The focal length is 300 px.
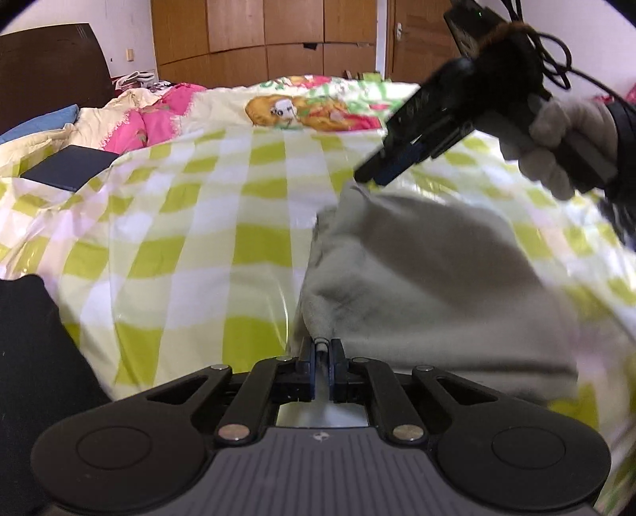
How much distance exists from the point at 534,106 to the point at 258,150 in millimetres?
393

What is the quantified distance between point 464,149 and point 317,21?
1.920m

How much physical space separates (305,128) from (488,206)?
0.436 metres

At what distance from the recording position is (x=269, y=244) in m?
0.271

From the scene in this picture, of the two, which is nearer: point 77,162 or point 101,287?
point 101,287

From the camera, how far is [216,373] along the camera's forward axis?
9.0 centimetres

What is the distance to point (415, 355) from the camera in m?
0.160

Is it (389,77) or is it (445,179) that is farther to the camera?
(389,77)

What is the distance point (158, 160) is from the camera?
1.485 feet

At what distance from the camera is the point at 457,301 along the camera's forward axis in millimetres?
181

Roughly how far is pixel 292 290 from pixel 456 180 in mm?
313

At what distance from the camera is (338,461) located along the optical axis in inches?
1.97

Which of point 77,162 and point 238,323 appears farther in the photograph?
point 77,162

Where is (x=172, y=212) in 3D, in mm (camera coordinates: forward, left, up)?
(314, 175, 74)

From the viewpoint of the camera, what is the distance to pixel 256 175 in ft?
1.248

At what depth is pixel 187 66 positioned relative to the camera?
163.3 cm

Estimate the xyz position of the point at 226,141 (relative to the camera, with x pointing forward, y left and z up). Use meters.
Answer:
(0.475, 0.168, 0.240)

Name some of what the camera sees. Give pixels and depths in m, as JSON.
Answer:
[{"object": "pink blanket", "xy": [159, 122], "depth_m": 0.601}, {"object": "grey pants", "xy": [429, 278], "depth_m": 0.191}]
